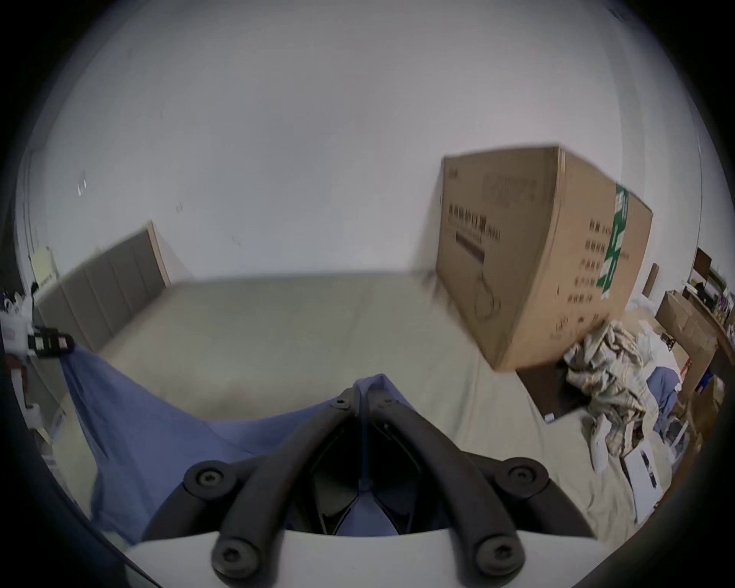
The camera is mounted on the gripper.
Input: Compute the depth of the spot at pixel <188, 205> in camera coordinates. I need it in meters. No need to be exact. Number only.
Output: 0.78
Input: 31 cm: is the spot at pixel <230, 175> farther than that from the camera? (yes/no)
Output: yes
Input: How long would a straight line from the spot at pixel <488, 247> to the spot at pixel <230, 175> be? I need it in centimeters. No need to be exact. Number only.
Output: 103
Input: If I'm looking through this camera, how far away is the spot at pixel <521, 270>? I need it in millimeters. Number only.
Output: 371
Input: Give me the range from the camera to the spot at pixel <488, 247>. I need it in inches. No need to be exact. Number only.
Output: 20
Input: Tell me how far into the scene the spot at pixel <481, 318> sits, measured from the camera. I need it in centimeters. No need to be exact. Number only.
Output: 55
